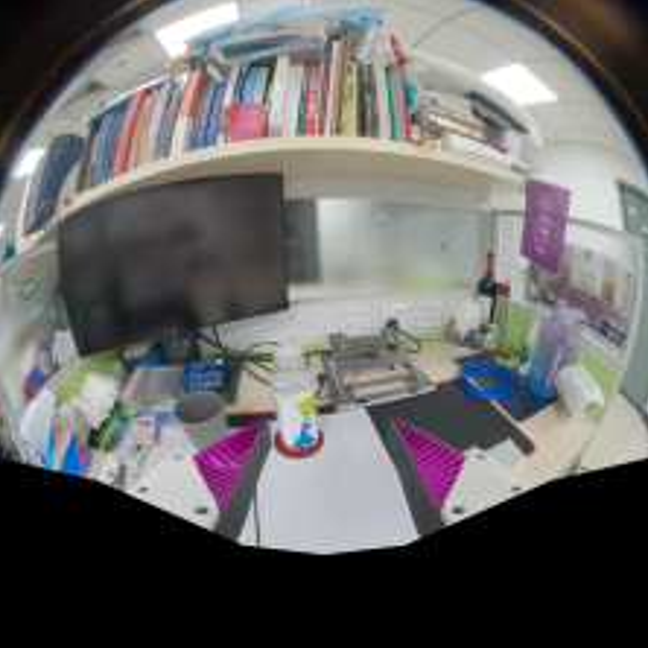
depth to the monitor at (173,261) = 44 cm.
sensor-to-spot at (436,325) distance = 73 cm.
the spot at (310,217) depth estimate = 59 cm.
